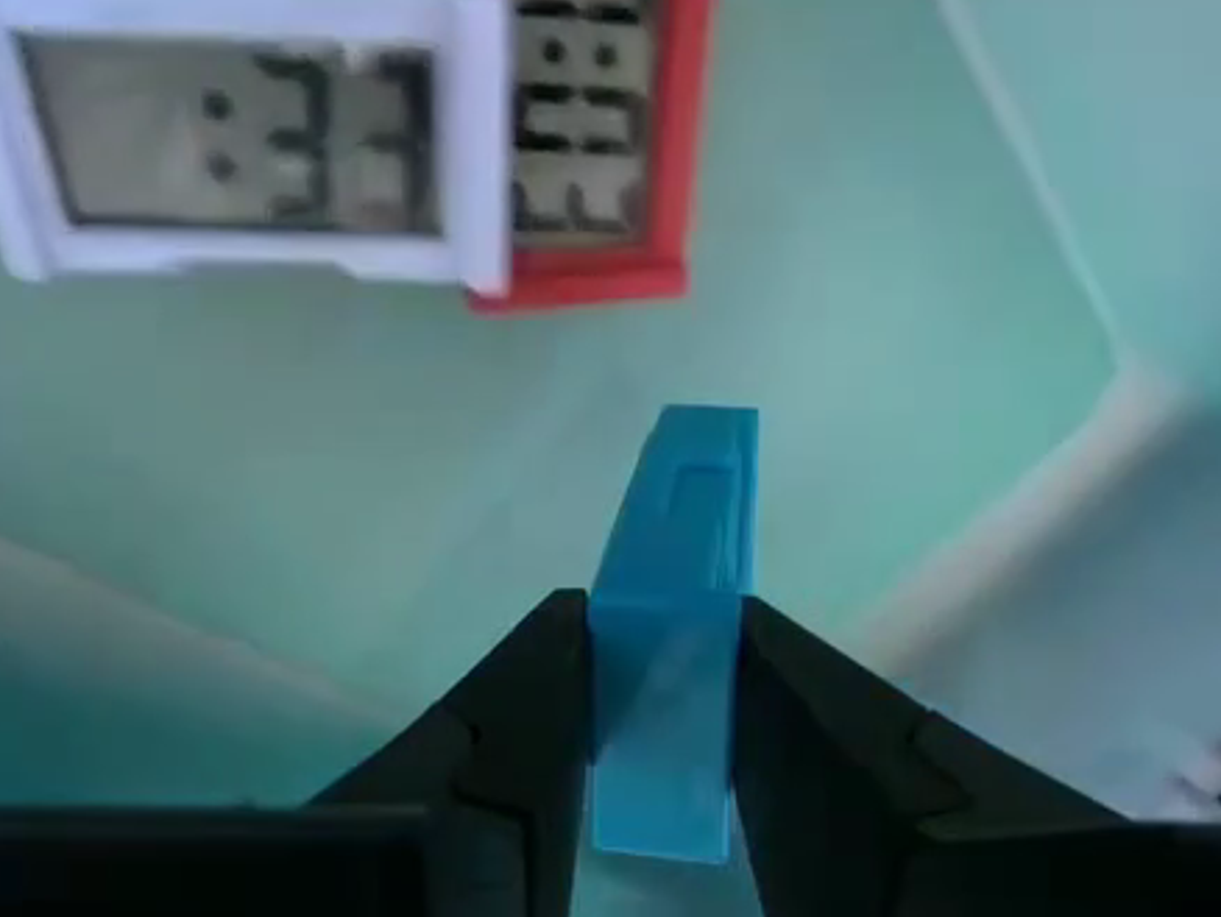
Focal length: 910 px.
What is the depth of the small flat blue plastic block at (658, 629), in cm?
8.6
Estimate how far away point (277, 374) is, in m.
0.145
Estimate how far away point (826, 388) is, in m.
0.182
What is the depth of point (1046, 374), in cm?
19.9
